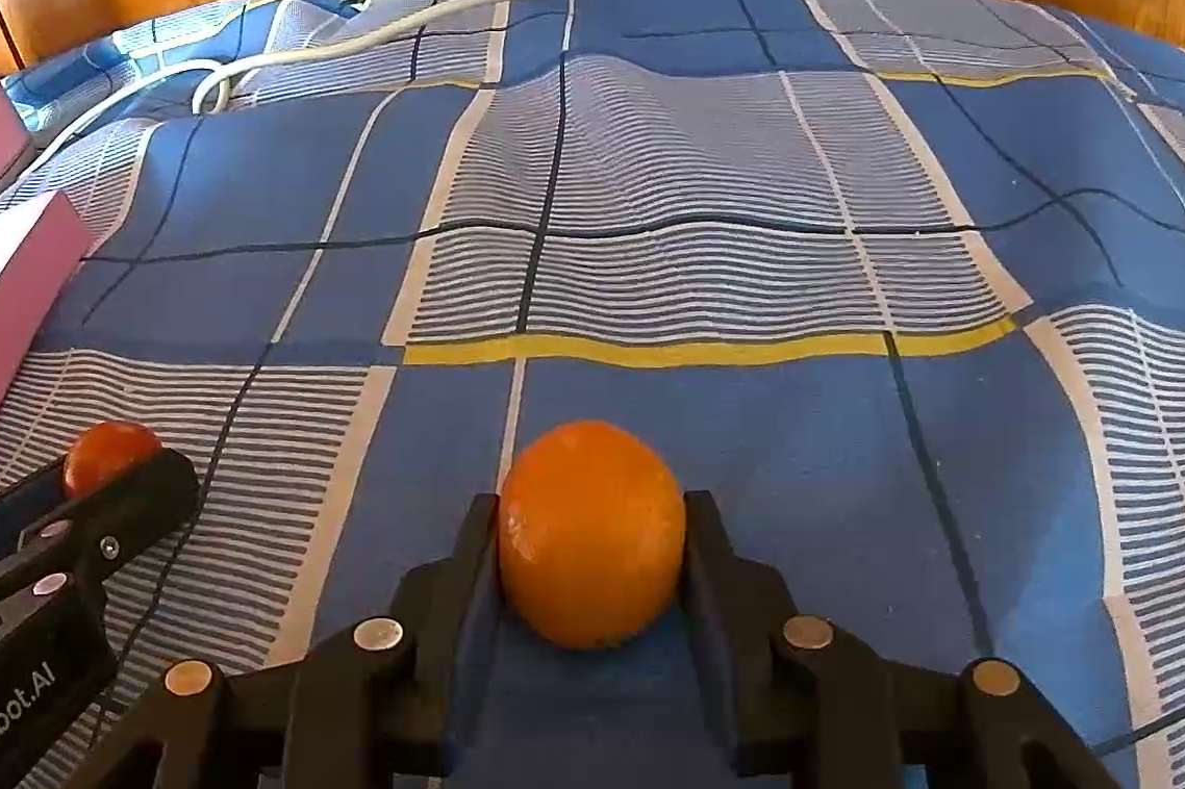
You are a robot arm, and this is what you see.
> what is distance of the tomato to the camera
12.2 centimetres
> What's the minimum gripper opening that fits around the orange?
3.1 centimetres
